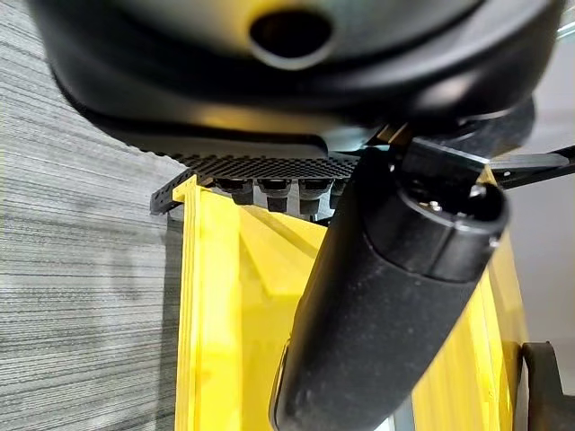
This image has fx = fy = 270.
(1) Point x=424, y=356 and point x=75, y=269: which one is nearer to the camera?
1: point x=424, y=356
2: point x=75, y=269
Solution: 1
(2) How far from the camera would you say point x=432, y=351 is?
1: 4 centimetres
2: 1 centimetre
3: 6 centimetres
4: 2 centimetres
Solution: 3
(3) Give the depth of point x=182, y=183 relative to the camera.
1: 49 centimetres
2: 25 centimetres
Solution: 1
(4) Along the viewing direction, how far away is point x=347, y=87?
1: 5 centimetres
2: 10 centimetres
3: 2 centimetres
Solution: 1
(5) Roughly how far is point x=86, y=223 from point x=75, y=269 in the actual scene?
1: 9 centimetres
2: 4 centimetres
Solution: 1
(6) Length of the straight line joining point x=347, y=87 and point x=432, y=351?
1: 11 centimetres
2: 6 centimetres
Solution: 2
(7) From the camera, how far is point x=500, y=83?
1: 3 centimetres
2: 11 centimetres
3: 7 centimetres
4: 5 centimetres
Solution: 4
